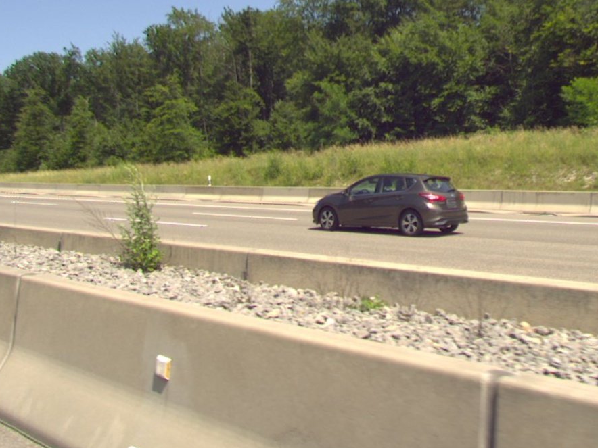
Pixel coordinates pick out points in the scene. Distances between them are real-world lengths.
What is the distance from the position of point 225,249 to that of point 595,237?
8553 millimetres

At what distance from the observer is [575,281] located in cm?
896

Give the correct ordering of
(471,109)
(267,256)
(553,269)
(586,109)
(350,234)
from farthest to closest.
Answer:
(471,109), (586,109), (350,234), (267,256), (553,269)

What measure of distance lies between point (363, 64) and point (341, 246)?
40.8 m

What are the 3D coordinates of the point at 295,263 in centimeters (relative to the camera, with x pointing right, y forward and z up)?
(-2, 1140, -64)

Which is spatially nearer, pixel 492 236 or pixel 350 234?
pixel 492 236

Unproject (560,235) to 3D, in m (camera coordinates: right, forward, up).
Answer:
(6.35, 15.97, -0.29)

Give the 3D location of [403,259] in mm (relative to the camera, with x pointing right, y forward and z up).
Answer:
(1853, 11775, -609)

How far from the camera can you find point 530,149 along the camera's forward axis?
117 ft

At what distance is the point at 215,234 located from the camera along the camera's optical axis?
18021 millimetres

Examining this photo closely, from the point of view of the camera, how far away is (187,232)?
19.0 m

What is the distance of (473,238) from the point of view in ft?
51.0

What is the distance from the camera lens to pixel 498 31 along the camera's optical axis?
167 feet

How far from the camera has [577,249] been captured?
43.3 ft

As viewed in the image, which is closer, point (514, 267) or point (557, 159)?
point (514, 267)

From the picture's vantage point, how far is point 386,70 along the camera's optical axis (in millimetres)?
51238

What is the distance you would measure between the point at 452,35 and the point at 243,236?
128 feet

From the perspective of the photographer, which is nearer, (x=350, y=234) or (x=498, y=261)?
(x=498, y=261)

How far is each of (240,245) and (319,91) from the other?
4031 centimetres

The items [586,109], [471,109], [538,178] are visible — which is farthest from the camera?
[471,109]

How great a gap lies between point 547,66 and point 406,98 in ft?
34.1

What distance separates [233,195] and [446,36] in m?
22.8

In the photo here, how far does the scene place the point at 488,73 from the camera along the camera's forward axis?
49.1 m
